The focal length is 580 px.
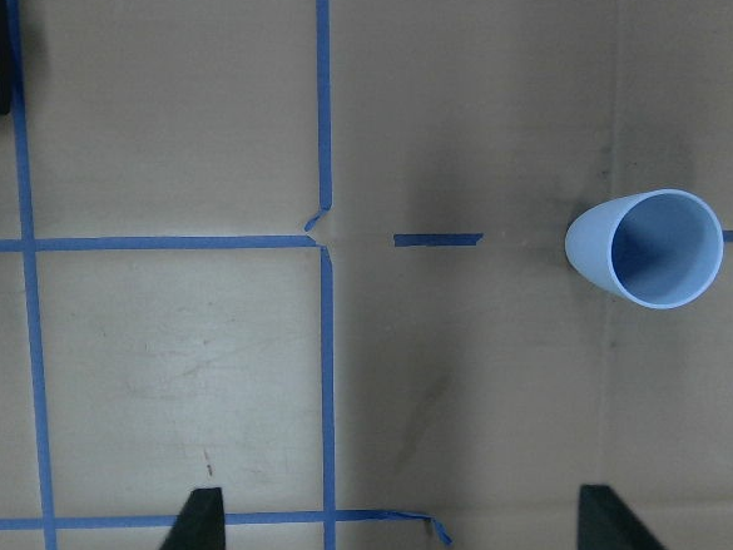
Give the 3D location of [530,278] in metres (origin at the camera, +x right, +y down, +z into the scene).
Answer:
(0.138, 0.003, 0.489)

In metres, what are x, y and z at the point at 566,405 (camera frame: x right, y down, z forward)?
(0.174, 0.113, 0.503)

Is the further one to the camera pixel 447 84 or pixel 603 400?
pixel 603 400

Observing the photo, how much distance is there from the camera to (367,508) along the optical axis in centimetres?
50.4

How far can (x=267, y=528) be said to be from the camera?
19.75 inches

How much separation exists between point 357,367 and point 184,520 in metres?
0.368

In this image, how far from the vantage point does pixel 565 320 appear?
495mm

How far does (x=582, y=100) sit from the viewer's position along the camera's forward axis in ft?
1.559

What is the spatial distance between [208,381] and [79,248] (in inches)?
5.92

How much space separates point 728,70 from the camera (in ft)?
1.569

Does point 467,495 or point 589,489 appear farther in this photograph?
point 467,495

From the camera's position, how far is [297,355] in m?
0.487

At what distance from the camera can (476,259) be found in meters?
0.485

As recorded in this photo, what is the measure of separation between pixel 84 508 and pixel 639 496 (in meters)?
0.486

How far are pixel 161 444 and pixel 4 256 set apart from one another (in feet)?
0.656

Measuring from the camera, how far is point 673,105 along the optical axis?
0.479 m

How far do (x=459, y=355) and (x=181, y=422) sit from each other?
243 mm

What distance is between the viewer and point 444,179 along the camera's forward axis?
47.7 cm

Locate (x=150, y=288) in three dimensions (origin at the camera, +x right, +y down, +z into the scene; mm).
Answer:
(-177, 11, 475)

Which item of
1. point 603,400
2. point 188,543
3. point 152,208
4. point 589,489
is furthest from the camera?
point 603,400

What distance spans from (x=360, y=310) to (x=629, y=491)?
29.1 cm

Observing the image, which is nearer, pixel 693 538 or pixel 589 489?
pixel 589 489

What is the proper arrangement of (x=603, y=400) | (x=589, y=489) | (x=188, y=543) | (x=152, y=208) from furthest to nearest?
1. (x=603, y=400)
2. (x=152, y=208)
3. (x=589, y=489)
4. (x=188, y=543)
